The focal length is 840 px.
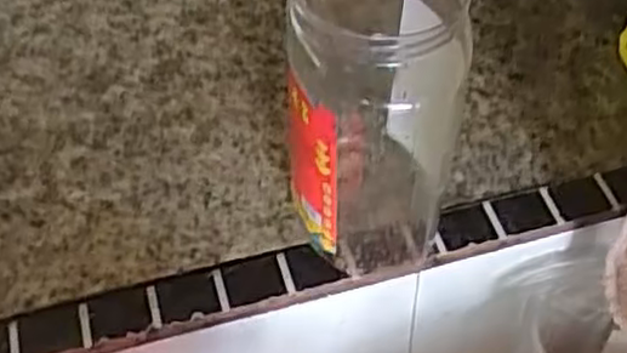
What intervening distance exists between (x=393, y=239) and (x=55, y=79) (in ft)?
0.913

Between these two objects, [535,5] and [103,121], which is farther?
[535,5]

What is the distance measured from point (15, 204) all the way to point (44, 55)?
13.3 centimetres

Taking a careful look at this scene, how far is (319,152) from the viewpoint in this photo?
1.408ft

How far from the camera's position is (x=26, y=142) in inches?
22.30

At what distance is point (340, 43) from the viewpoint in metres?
0.384

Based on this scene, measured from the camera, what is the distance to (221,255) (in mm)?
515

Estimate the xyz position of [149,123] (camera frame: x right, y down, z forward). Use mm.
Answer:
(-112, -36, 581)

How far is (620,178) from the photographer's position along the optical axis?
1.796ft

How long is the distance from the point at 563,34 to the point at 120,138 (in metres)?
0.331

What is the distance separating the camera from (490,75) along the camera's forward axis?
60.1 centimetres

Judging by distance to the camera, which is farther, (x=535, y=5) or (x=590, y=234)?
(x=535, y=5)

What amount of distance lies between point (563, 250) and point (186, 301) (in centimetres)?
24.4

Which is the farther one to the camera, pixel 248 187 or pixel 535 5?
pixel 535 5

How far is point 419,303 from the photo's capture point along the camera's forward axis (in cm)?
54.7

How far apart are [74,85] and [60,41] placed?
0.149ft

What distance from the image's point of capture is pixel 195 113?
0.581 m

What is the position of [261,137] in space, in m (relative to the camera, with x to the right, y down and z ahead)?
(-0.035, -0.026, 0.565)

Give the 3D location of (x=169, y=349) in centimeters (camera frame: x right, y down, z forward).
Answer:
(-8.6, 10.4, 50.2)

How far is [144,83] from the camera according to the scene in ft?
1.968

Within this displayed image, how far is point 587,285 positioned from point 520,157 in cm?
10.4
